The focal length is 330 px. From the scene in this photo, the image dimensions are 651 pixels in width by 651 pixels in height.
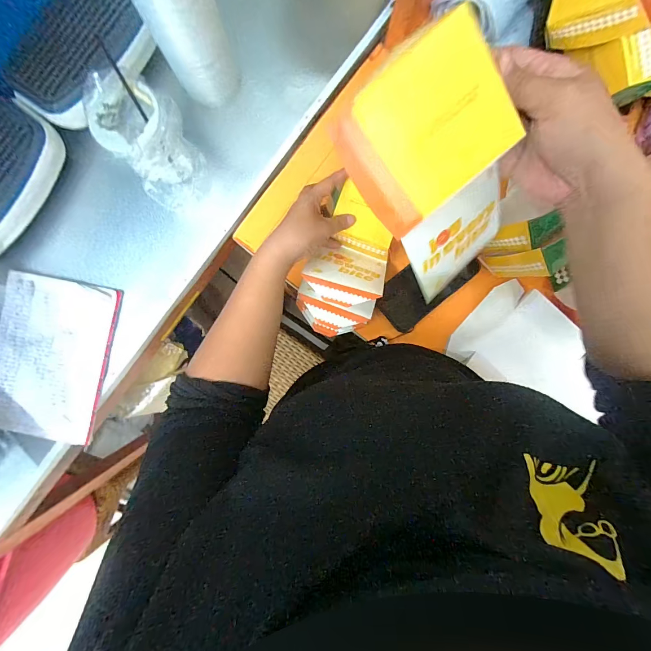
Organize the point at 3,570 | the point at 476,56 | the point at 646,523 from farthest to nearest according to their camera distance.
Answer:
the point at 3,570 > the point at 646,523 > the point at 476,56

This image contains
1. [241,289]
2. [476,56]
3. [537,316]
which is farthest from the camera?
[537,316]

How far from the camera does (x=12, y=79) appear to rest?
1.454 feet

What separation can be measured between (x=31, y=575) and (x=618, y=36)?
1317 millimetres

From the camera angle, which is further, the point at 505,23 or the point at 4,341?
the point at 4,341

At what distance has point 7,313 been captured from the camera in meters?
0.519

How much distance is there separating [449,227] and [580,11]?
355 mm

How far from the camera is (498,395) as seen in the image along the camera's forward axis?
0.343 meters

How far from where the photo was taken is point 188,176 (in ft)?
1.655

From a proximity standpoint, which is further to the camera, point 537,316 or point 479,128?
point 537,316

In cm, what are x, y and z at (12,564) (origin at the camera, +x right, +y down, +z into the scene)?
(-61.1, 46.7, 64.3)

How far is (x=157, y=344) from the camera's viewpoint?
0.579 m

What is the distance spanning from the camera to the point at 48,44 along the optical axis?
453mm

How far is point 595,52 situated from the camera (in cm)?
41.6

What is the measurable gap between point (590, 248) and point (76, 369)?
67.8cm

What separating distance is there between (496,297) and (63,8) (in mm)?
742

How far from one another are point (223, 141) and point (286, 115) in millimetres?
109

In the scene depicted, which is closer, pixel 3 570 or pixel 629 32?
pixel 629 32

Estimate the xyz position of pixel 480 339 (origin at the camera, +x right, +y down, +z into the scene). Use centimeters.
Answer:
(25.2, 2.3, 53.4)

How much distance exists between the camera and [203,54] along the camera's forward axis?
458 mm

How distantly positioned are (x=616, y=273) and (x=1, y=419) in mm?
811

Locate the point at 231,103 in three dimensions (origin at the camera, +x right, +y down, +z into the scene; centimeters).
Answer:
(-15.3, -36.0, 53.4)

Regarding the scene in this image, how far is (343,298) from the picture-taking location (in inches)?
16.25
